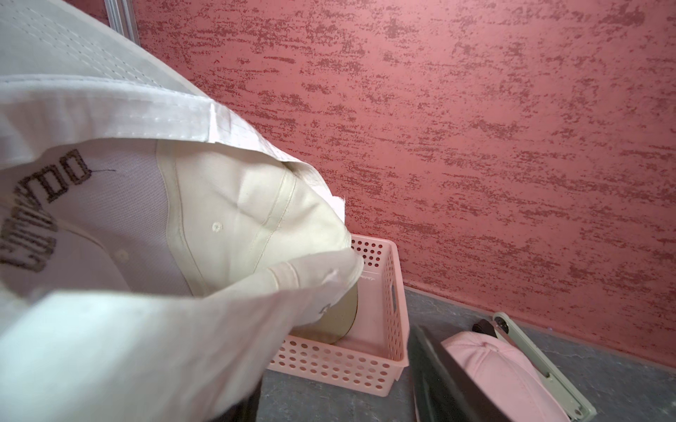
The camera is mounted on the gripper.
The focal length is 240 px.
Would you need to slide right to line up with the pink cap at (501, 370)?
yes
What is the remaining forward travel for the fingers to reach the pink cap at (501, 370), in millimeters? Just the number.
97
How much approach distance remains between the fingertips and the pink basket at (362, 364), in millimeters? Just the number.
118
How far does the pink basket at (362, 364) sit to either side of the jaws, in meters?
right by 0.03
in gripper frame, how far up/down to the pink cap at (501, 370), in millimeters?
down by 180
